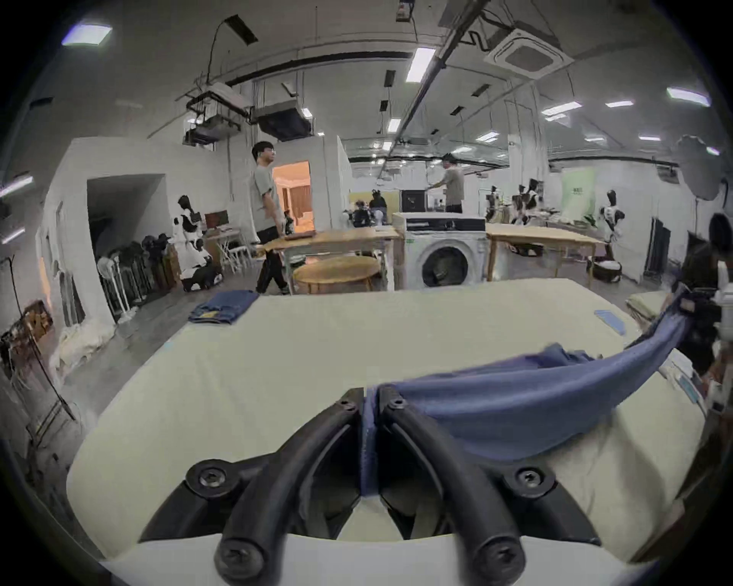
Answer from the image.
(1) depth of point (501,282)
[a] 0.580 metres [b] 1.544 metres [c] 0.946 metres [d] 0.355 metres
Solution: c
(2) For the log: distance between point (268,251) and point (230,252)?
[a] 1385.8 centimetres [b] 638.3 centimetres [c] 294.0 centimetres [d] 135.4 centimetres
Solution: c
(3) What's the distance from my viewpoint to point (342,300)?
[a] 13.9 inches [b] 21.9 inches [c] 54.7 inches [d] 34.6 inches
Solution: d
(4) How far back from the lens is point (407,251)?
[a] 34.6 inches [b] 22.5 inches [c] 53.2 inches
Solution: c
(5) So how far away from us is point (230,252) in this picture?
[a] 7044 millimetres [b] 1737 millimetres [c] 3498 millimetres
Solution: c
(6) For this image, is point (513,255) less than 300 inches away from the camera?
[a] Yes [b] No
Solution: a
